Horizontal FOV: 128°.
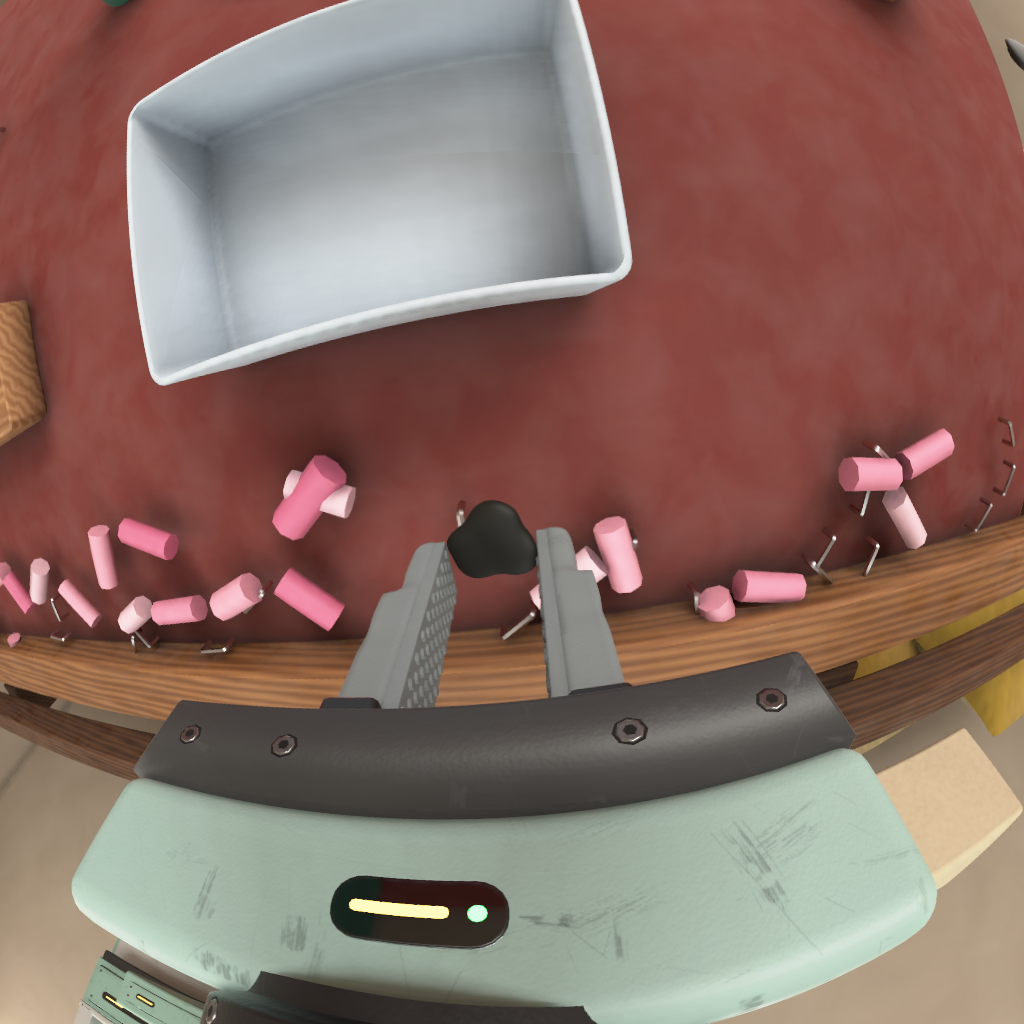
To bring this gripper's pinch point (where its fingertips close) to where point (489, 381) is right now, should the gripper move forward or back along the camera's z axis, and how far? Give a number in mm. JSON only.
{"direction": "forward", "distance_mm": 95}

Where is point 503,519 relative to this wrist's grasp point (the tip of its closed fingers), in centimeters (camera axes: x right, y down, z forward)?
(0.3, -1.4, -1.8)

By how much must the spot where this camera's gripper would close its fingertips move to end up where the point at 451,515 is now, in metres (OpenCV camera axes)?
(-0.031, -0.014, 0.126)

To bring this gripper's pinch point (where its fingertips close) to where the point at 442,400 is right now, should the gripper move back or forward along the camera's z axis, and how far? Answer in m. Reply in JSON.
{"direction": "forward", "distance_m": 0.099}

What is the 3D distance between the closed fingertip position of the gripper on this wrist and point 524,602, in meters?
0.158

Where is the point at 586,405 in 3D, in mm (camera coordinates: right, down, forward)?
(42, -60, 251)

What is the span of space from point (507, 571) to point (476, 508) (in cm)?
2.2

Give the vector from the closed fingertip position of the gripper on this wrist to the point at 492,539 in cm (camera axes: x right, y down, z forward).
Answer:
(0.0, -0.8, -1.4)

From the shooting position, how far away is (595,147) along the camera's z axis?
0.143 m

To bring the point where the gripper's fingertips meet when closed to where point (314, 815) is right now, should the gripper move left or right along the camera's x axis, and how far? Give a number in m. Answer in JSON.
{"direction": "left", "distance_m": 0.020}

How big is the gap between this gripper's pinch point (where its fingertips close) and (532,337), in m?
0.141

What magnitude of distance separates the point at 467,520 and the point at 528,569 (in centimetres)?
2.4

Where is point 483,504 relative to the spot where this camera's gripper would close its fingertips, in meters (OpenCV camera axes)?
(-0.003, -0.019, -0.015)

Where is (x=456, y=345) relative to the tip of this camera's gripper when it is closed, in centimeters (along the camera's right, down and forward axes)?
(-2.5, -10.7, 8.7)

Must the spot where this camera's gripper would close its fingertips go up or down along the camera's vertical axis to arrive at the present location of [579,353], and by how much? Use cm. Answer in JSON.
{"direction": "up", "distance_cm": 10.3}

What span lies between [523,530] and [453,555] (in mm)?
26

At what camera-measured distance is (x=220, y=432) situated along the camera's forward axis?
0.256 meters

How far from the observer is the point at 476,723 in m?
0.060

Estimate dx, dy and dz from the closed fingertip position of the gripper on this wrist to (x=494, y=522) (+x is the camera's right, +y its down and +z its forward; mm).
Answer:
(0, -13, -17)

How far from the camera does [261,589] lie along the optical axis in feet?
0.908
